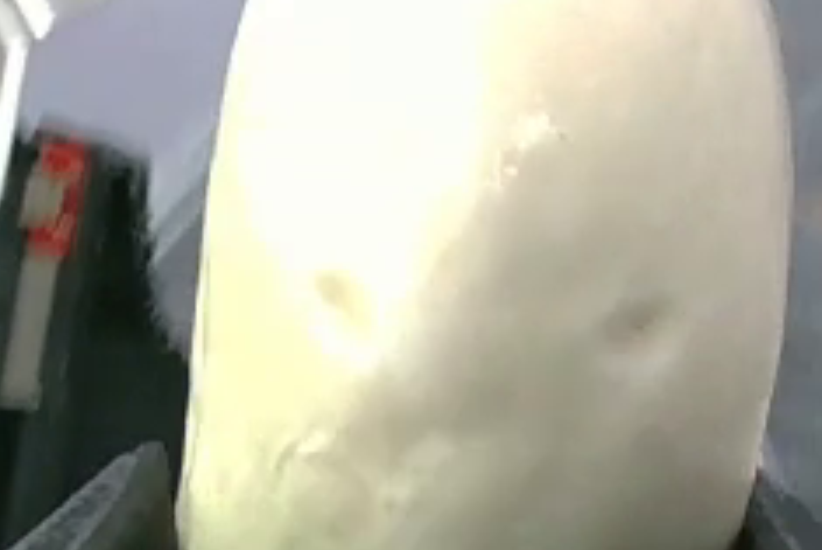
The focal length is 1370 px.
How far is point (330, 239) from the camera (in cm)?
10.0
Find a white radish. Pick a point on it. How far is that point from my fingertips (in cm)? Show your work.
Where the fingertips would meet: at (437, 492), depth ≈ 14.9 cm
White radish: at (498, 278), depth ≈ 9.7 cm
Forward = object depth - fingertip depth = 9.7 - 14.9 = -5.2 cm
Right of the fingertips ≈ 0.5 cm
Down from the fingertips ≈ -2.2 cm
Total distance = √(forward² + right² + down²) = √((-5.2)² + 0.5² + (-2.2)²) = 5.7 cm
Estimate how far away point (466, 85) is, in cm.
9.6
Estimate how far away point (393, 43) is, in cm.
9.8
